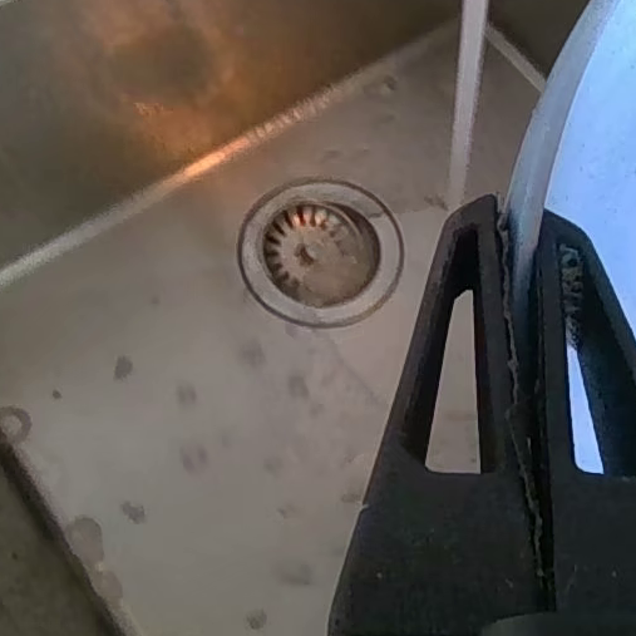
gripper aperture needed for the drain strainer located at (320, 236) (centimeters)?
12.0 cm

